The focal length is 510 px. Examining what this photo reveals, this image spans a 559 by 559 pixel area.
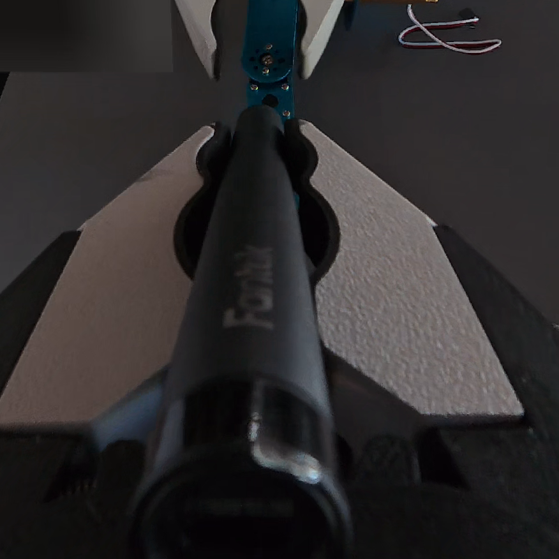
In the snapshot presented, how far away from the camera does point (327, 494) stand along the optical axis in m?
0.051

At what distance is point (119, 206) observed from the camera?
9.8cm

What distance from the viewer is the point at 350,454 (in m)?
0.084

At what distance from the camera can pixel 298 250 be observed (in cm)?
7.8

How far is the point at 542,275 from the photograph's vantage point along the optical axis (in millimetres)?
277

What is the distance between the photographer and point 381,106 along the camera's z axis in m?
0.307

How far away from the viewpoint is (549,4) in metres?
0.335
